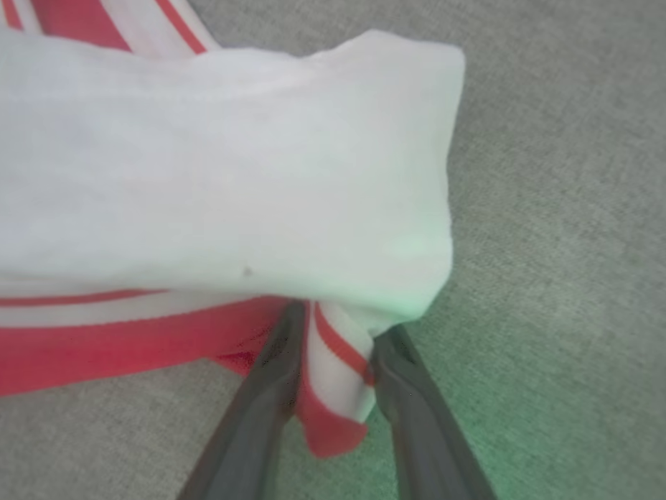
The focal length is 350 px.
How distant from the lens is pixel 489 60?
11.1 centimetres

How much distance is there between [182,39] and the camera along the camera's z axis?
103 millimetres

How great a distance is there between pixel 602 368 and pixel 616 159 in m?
0.063

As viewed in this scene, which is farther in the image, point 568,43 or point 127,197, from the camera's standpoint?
point 568,43

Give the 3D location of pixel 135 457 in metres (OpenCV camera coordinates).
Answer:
(-0.054, 0.057, 0.095)

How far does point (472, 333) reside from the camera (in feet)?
0.321

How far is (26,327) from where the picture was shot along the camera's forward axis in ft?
0.298

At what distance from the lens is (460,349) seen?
0.097 meters

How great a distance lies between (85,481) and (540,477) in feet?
0.412

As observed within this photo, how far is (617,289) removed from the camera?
0.101m

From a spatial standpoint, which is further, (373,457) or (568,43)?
(568,43)

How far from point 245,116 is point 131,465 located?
0.100 m

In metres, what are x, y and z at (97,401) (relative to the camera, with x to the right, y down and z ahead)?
(-0.065, 0.042, 0.096)

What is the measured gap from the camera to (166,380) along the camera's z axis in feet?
0.312

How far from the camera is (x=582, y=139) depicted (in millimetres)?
108

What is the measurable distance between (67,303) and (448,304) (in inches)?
4.05

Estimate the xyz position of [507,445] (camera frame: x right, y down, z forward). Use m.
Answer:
(0.047, 0.053, 0.095)

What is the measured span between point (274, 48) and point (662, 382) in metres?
0.150

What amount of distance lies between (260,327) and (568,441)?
0.089 metres

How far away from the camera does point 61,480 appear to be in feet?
0.313
